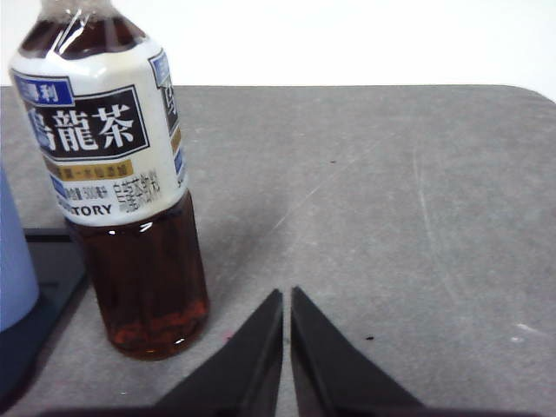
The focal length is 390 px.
The spot at (409, 305) lies at roughly 27.0 cm from the camera.
The camera sees the oolong bottle located at (118, 174) at a depth of 17.0 cm.
The direct distance between the oolong bottle located at (118, 174) and the spot at (506, 33) works out to 69.5 cm.
The spot at (382, 19) sits 62.6 cm from the camera.
A string stretched from the spot at (156, 271) to the spot at (409, 305) would measure 16.9 cm.
By my estimate, the spot at (530, 287) is 28.5 cm from the camera.
